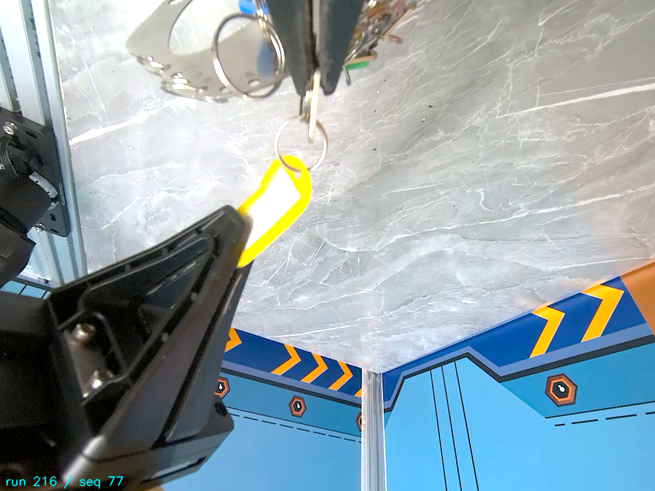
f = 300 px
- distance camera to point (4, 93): 30.8 cm.
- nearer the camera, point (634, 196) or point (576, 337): Point (634, 196).
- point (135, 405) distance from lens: 9.0 cm.
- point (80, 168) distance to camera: 37.1 cm.
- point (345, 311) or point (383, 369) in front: Point (345, 311).
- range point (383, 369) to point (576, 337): 42.1 cm.
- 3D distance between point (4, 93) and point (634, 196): 67.8 cm.
